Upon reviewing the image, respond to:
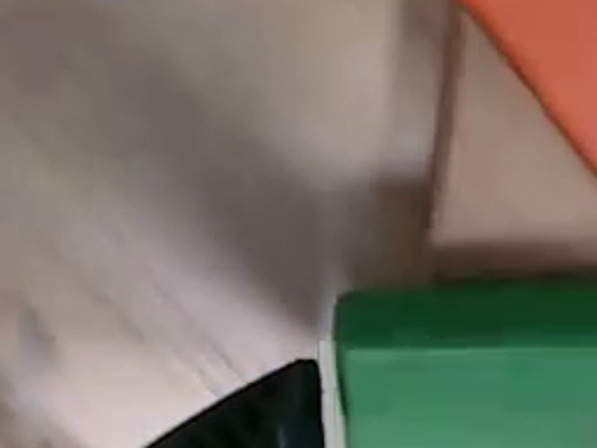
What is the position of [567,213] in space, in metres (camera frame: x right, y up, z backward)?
(0.028, 0.001, -0.109)

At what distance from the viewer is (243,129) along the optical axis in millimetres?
113

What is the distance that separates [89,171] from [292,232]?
2.3 cm

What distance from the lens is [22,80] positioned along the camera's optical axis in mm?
113

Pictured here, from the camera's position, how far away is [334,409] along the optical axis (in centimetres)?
12.9

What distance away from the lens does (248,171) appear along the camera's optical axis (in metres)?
0.12

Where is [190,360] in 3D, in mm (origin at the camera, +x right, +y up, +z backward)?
(-13, -16, -126)

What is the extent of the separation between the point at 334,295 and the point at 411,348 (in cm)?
1.4

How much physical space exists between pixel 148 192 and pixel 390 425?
37 millimetres

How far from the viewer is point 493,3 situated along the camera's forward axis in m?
0.10

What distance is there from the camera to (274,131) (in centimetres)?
11.3

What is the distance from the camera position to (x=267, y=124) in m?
0.11

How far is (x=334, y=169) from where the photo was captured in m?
0.11

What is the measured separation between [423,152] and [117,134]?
1.29 inches

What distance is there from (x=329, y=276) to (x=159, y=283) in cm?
2.0

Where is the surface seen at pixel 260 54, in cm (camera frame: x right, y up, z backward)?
(-0.4, 1.8, -11.0)

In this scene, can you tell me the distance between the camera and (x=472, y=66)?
103 mm

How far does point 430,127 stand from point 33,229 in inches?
1.80
